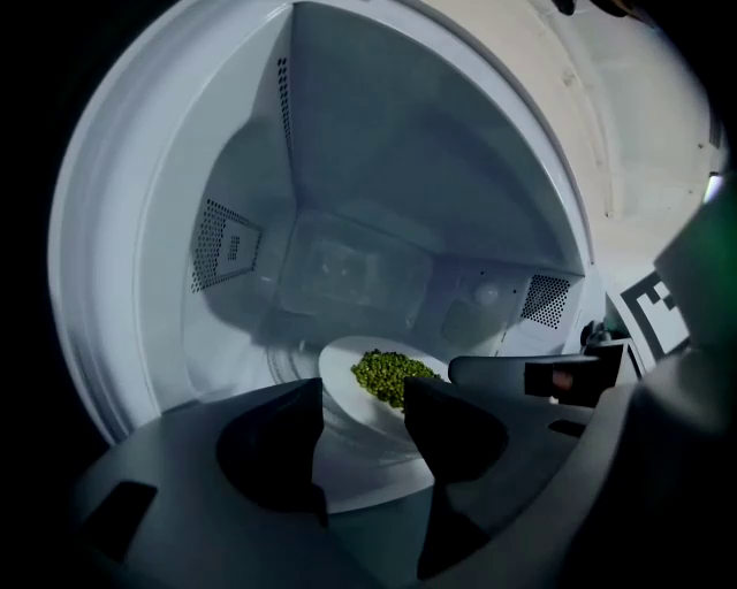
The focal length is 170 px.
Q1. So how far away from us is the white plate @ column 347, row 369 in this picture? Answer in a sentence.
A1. The white plate @ column 347, row 369 has a depth from the camera of 14.3 centimetres.

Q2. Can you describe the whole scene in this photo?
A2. A dark two-fingered gripper reaches toward the open inside of what looks like a microwave, with pale walls and perforated vent panels. On the floor of the cavity is a white plate holding a pile of small green pieces that look like peas or beans. The view is round and dark at the edges, and part of a black-and-white square marker shows on the right.

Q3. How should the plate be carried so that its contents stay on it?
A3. Keep it level and move slowly

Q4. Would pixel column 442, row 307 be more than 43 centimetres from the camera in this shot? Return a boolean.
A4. False

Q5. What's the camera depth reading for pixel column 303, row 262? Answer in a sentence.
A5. Along the camera's viewing axis, pixel column 303, row 262 is 27.9 centimetres out.

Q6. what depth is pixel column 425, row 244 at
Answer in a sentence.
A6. As far as I can tell, pixel column 425, row 244 is 30.3 centimetres from the camera.

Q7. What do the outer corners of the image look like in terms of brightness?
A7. Very dark, mostly black

